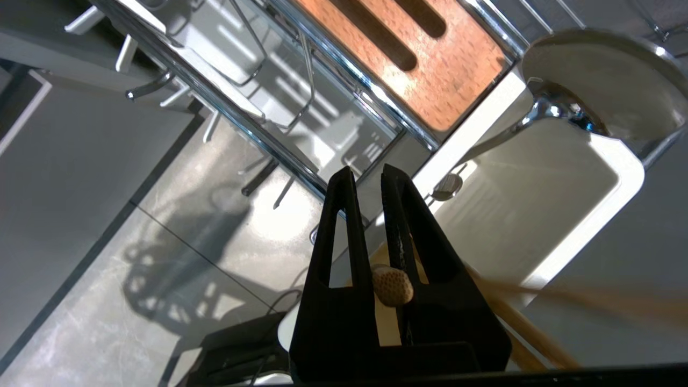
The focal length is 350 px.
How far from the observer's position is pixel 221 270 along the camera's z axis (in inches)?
30.50

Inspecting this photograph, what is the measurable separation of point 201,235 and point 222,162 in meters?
0.167

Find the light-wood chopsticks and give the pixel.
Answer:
(392, 287)

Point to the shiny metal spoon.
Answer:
(547, 104)

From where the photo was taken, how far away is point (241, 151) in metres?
0.718

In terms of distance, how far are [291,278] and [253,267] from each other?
0.087m

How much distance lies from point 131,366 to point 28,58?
0.766m

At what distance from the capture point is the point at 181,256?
30.41 inches

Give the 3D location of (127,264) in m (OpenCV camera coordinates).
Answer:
(-0.468, 0.143, 0.775)

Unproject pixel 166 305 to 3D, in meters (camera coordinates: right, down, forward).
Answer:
(-0.388, 0.239, 0.788)

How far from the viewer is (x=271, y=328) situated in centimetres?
76.9

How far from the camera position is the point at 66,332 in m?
0.799

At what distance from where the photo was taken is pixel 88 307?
790mm

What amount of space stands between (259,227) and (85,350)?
0.506 m

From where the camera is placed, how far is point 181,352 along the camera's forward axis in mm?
808

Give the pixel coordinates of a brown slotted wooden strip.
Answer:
(430, 65)

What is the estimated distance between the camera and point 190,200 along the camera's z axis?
2.413 ft
